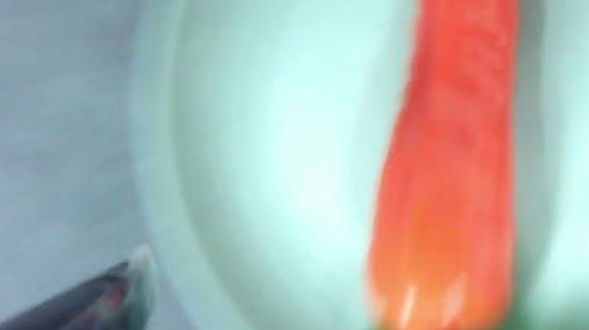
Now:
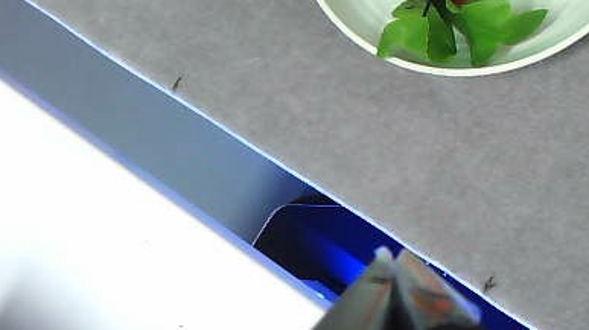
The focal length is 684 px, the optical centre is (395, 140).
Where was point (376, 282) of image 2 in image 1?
on the gripper
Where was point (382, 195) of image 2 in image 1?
out of view
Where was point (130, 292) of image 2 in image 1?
out of view
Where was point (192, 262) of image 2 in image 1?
out of view
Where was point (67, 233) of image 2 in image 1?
out of view
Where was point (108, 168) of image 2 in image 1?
out of view
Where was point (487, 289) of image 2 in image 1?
out of view
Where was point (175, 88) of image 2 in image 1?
out of view
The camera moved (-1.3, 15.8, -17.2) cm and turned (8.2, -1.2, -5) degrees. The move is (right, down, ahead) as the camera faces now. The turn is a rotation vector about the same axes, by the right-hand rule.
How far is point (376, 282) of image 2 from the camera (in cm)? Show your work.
Match in image 1: it moves with the camera, so can't triangulate
Estimated depth ~ 11.6 cm
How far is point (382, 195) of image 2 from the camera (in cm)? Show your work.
Match in image 1: out of view, so can't triangulate
Estimated depth ~ 37.7 cm
